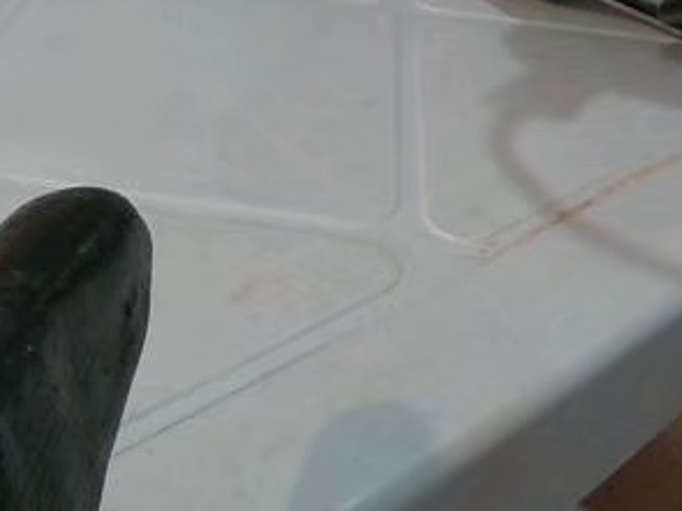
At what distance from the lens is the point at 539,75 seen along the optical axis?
0.820 ft

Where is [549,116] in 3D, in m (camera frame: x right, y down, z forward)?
(0.053, -0.035, 0.233)

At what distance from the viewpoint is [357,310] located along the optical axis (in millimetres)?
179

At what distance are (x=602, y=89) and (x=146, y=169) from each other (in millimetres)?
120

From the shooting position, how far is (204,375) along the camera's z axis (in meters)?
0.165

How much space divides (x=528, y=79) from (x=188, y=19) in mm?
100

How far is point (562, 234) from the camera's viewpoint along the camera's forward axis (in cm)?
19.8

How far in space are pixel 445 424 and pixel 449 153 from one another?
3.20 inches

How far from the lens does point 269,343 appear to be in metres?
0.172

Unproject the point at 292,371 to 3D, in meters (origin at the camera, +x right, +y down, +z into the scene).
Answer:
(-0.008, 0.020, 0.167)

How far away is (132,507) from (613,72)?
0.570 ft

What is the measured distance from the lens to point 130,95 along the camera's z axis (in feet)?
0.780

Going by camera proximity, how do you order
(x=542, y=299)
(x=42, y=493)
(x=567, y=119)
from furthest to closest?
1. (x=567, y=119)
2. (x=542, y=299)
3. (x=42, y=493)

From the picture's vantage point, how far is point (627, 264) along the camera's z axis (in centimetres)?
19.1

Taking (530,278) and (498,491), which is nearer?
(498,491)

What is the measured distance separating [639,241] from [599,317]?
0.027m

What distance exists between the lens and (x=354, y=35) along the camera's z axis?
265 millimetres

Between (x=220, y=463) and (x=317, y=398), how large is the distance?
0.80 inches

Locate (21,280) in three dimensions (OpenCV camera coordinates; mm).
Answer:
(-25, 2, 77)

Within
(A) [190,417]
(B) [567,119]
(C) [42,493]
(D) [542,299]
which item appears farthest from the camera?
(B) [567,119]

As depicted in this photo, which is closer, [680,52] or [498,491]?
[498,491]

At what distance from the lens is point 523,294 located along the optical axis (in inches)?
7.23
